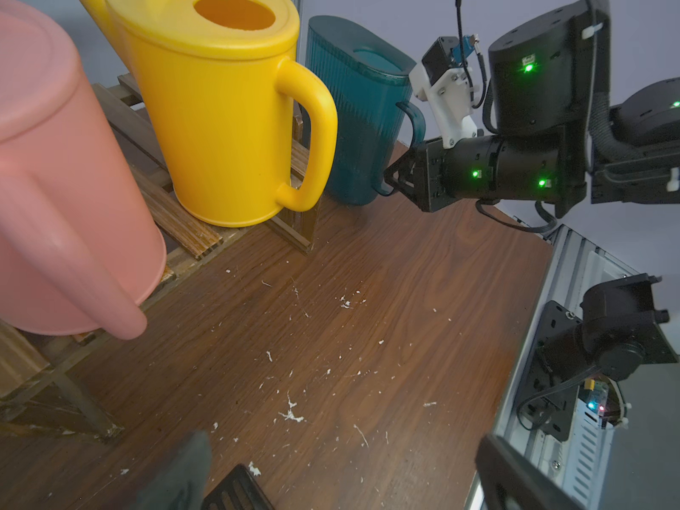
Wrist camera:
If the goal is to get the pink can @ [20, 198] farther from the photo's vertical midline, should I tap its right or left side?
right
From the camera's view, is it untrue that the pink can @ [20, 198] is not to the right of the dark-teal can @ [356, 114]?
no
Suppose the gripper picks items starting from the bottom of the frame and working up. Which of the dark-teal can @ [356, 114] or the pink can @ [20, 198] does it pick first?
the pink can
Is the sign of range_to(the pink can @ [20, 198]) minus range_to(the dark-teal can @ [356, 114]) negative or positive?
negative
